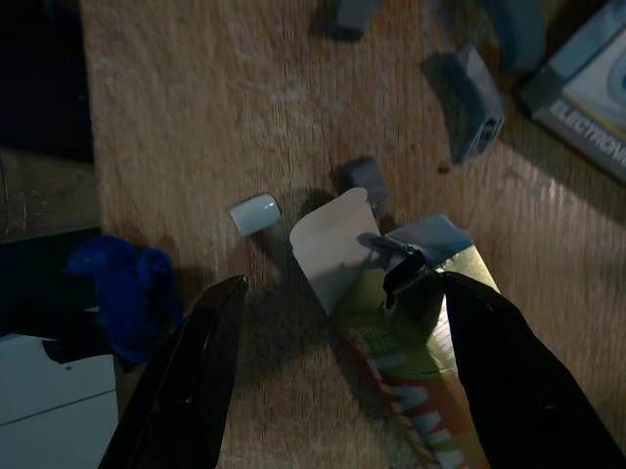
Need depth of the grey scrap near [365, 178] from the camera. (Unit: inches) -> The grey scrap near [365, 178] sits about 4.9 in away.
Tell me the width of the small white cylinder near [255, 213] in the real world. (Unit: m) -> It's about 0.011 m across.
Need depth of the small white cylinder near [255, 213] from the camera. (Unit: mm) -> Looks like 130 mm.
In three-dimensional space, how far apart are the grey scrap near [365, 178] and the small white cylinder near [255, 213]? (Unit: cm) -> Best guess: 3.7 cm.
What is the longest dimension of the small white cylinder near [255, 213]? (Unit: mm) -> About 16 mm, I think.
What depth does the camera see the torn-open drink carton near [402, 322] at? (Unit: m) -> Estimated at 0.111 m.
